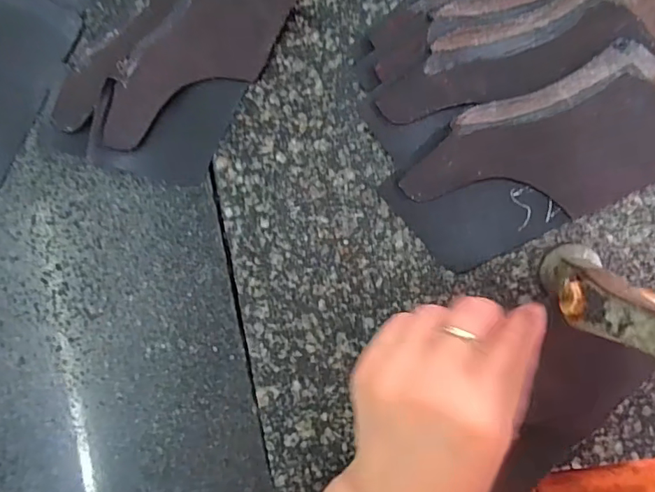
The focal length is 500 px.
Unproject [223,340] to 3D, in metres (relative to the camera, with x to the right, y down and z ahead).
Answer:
(-0.062, 0.057, 0.305)

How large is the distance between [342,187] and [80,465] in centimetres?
24.5

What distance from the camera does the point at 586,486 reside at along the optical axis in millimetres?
340

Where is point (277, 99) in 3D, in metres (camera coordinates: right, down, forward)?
(-0.029, -0.087, 0.301)

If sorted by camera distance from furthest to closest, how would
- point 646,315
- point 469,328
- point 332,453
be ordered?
point 332,453, point 469,328, point 646,315

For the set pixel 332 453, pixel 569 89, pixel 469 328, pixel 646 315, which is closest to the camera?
pixel 646 315

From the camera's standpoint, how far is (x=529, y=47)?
0.256 m

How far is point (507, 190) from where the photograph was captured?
0.869ft

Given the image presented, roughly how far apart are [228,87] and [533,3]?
6.99 inches

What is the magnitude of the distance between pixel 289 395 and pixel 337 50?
204mm

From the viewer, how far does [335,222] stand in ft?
0.951

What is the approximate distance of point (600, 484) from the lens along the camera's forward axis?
33.8 cm

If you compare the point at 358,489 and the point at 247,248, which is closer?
the point at 358,489

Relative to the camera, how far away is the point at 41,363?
0.337 m

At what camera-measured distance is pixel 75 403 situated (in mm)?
329

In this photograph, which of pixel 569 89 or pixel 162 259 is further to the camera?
pixel 162 259

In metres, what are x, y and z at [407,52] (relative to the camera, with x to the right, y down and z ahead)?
(0.044, -0.105, 0.270)

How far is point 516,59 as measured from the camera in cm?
25.8

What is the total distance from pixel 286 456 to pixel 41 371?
17.1cm

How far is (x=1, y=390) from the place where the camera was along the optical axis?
34.4cm

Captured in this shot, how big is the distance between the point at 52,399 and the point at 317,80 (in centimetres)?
26.3

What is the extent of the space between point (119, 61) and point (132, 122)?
35mm

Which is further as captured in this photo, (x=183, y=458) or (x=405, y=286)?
(x=183, y=458)
